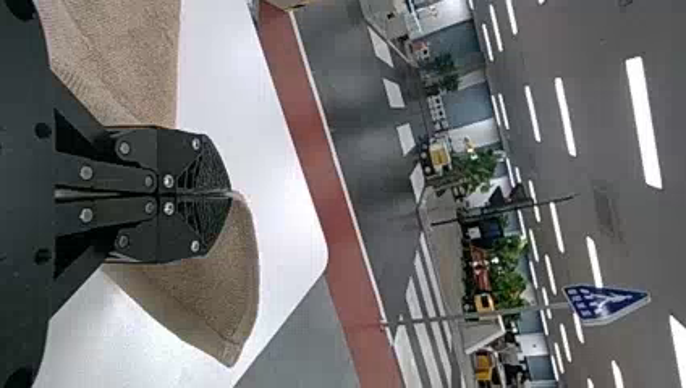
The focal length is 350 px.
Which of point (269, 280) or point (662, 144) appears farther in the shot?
point (662, 144)

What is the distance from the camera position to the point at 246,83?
0.470 metres

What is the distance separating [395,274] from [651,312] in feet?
10.201

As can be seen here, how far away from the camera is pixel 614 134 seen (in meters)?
4.026

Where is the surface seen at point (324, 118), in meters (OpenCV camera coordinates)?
(-0.210, -0.647, 3.083)

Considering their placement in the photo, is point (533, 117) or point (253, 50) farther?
point (533, 117)

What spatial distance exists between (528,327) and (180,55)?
53.306ft

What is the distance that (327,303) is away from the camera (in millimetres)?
2320

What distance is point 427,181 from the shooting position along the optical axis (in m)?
8.595

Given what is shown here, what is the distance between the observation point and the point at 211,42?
0.418 metres

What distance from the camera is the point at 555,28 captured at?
506.1cm

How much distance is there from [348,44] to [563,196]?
522.3 centimetres

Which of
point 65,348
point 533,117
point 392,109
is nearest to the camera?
point 65,348

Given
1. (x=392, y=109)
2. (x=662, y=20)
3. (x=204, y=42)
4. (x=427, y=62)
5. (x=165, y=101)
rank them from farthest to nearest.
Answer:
1. (x=427, y=62)
2. (x=392, y=109)
3. (x=662, y=20)
4. (x=204, y=42)
5. (x=165, y=101)

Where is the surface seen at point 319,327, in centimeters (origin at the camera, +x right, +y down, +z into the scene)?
(-17.5, 82.2, 213.4)

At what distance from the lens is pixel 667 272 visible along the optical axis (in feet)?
11.680

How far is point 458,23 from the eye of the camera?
533.34 inches

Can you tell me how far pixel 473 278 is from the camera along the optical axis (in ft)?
37.531

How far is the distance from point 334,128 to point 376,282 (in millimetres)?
1516

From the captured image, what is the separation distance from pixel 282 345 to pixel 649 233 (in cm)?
409.2

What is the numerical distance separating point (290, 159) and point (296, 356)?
1606 mm

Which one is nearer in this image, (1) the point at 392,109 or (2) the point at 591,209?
(2) the point at 591,209

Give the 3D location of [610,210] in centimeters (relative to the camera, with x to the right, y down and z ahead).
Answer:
(348.9, 24.6, 462.8)
